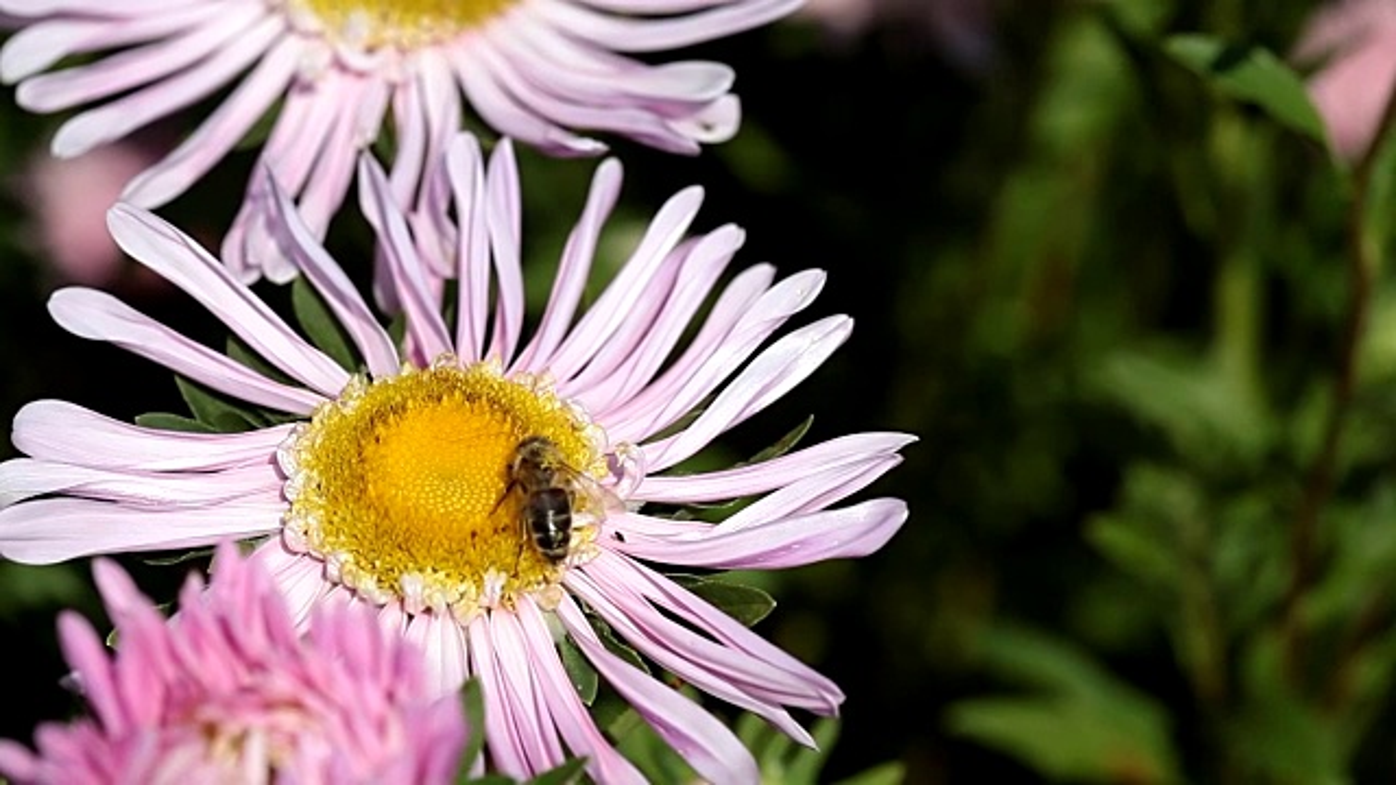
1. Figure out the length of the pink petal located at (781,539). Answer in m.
about 0.027 m
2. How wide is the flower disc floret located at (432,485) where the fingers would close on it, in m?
about 0.031 m
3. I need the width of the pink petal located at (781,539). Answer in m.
about 0.004 m
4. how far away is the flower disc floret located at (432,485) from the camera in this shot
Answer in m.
about 0.332 m
